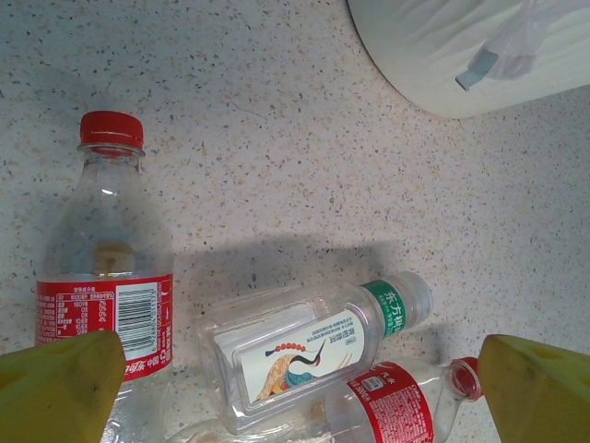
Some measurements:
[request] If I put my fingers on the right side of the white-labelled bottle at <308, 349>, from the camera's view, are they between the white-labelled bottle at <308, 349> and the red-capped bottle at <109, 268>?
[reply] no
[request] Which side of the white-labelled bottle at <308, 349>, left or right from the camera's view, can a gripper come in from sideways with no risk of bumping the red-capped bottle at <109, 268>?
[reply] right
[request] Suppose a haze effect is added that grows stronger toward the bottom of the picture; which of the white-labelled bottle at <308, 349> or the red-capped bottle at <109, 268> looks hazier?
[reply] the white-labelled bottle
